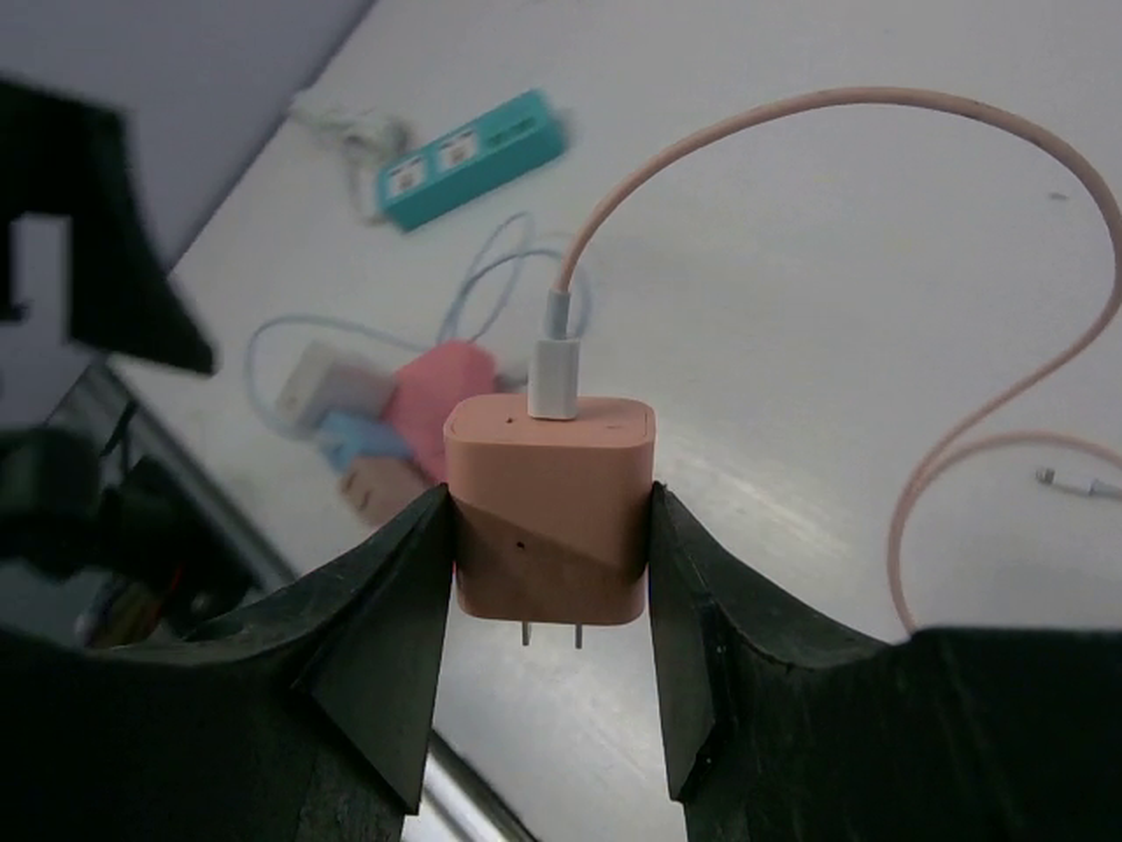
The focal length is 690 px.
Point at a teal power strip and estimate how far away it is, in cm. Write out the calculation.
Location: (516, 139)
Edge pixels: (381, 209), (554, 117)
Span in the image = sqrt((554 - 381)^2 + (209 - 117)^2) = 196 px
Actual span: about 15.8 cm
Distance from the camera = focal length * actual span / span in the image = 690 * 15.8 / 196 = 55.6 cm
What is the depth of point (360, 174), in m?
0.651
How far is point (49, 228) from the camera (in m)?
0.651
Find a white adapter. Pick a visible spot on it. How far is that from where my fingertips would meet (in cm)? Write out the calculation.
Where the fingertips would meet: at (550, 503), depth: about 14.9 cm
White adapter: at (328, 381), depth: about 41.8 cm
Ahead = object depth - fingertip depth = 41.8 - 14.9 = 26.9 cm
Right of the fingertips: about -14.5 cm
Down from the fingertips: about -4.0 cm
Total distance = sqrt(ahead^2 + right^2 + down^2) = sqrt(26.9^2 + (-14.5)^2 + (-4.0)^2) = 30.8 cm
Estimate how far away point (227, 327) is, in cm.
64.8
